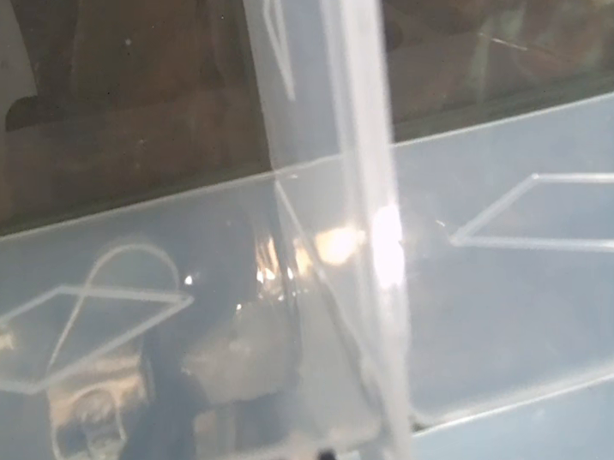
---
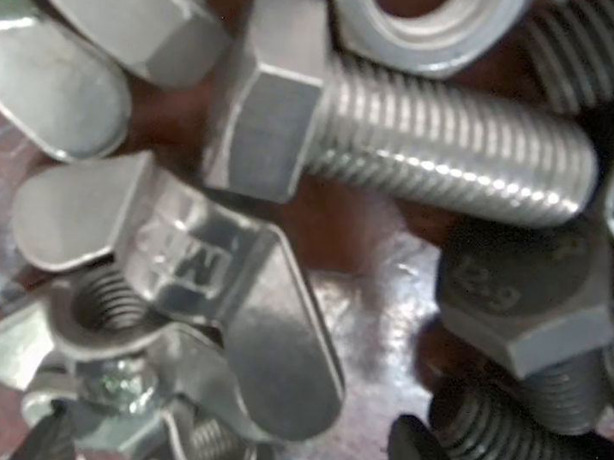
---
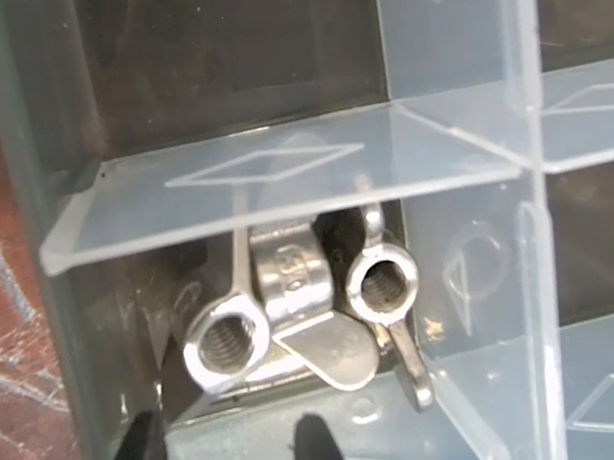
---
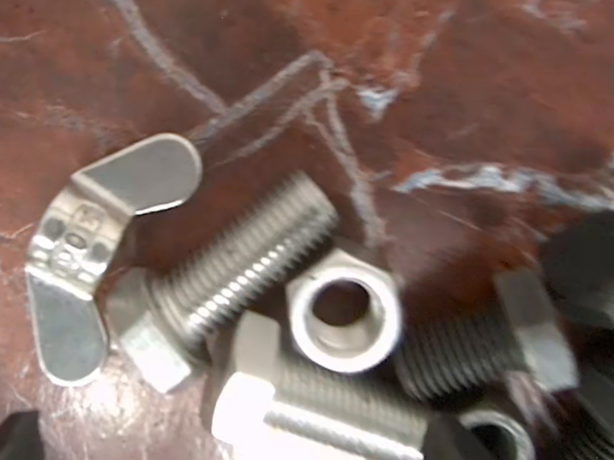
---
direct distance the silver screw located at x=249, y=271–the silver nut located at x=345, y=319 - 3 cm
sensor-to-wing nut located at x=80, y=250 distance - 12 cm
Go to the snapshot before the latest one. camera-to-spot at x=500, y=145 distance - 10 cm
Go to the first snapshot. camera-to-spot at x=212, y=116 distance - 10 cm
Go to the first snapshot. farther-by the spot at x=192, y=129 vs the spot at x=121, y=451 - 4 cm
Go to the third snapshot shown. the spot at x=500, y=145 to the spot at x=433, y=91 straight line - 2 cm
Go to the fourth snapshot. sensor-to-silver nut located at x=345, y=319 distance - 14 cm
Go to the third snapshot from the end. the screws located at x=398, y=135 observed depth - 7 cm
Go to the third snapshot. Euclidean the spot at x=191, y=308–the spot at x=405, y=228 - 5 cm
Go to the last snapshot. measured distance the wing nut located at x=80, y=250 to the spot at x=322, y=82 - 6 cm
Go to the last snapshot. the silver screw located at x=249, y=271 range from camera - 12 cm
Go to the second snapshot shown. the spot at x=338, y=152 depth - 7 cm
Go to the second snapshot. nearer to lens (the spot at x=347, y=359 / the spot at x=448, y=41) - the spot at x=448, y=41
